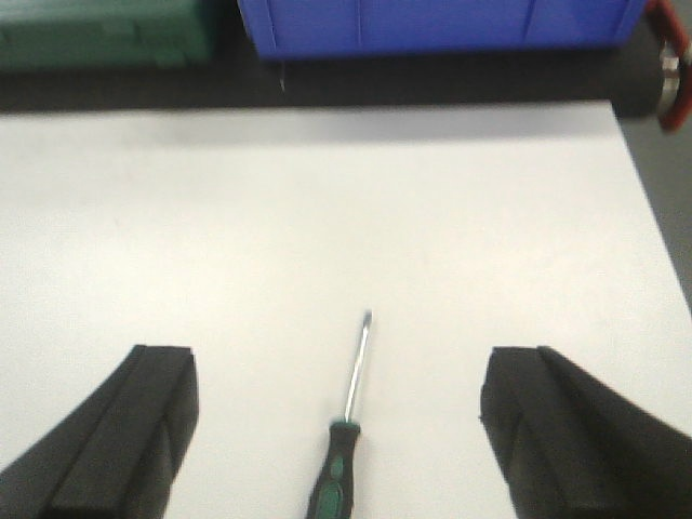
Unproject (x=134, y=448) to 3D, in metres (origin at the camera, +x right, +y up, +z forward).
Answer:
(-0.032, -0.032, 0.082)

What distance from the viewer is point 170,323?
19.96 inches

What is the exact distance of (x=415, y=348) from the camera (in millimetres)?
474

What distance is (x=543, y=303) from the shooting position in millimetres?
493

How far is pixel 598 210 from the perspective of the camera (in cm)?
55.4

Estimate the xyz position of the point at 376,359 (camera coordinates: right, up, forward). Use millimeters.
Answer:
(28, -105, 470)

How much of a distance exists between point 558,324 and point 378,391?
0.172 meters

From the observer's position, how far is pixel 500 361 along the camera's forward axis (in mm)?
103

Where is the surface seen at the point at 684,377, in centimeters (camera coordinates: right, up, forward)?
(27.9, -11.3, 44.3)

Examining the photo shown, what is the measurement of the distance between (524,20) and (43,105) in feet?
1.939

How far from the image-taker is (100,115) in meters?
0.692

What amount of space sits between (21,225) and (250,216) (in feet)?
0.834

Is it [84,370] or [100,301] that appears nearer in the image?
[84,370]

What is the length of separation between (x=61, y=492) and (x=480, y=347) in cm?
43.3

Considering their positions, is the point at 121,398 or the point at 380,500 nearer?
the point at 121,398

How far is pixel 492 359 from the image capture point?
10.6 cm

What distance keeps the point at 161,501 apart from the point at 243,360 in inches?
15.54

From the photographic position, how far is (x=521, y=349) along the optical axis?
4.22 inches

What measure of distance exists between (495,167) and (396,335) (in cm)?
24.0

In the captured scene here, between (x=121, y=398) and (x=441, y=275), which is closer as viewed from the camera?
(x=121, y=398)

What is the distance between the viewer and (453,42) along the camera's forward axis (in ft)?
2.019

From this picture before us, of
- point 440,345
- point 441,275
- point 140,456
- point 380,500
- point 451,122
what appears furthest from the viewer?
point 451,122

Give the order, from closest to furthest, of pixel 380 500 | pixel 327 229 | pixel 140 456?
pixel 140 456, pixel 380 500, pixel 327 229
